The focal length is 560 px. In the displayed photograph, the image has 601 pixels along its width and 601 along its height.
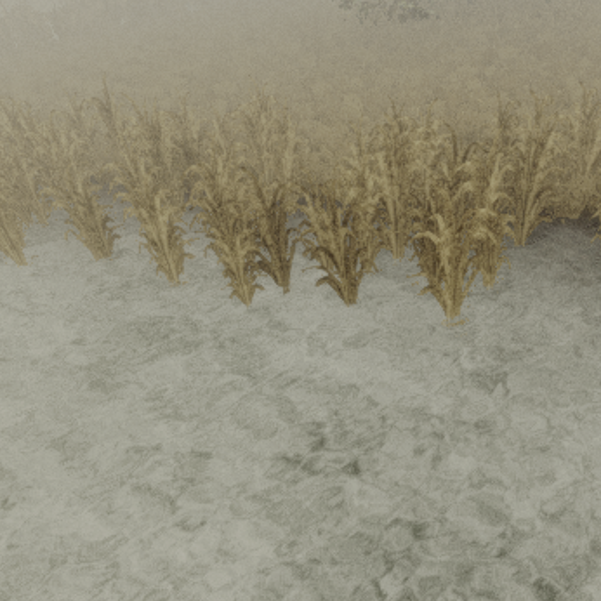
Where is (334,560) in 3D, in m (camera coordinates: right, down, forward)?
(0.31, 2.37, 4.73)

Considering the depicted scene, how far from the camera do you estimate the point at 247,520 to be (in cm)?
528

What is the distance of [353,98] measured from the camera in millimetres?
15343

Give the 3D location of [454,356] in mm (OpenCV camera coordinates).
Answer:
(1972, 741, 6853)

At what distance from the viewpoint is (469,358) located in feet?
22.2

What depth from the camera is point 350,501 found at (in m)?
5.25

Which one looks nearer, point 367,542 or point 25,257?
point 367,542

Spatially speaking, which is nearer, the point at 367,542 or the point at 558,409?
the point at 367,542

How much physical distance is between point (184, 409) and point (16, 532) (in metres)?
2.12

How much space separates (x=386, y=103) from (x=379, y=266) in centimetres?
815

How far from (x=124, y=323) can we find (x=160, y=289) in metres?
0.97

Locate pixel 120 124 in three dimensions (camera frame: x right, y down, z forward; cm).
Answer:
(-364, -352, 1302)

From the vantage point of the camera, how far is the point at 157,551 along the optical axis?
515cm

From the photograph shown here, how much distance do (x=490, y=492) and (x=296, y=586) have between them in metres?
2.07

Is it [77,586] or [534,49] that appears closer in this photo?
[77,586]

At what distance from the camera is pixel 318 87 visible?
16576mm

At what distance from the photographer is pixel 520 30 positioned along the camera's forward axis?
20718 mm

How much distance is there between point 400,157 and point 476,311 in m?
2.46

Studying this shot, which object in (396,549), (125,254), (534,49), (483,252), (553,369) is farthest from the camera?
(534,49)

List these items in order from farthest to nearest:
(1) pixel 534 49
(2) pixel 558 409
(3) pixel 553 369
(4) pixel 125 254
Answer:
(1) pixel 534 49 → (4) pixel 125 254 → (3) pixel 553 369 → (2) pixel 558 409

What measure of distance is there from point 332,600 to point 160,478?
2.40 metres

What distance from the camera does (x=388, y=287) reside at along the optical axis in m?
8.45

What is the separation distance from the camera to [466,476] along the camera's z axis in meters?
5.26
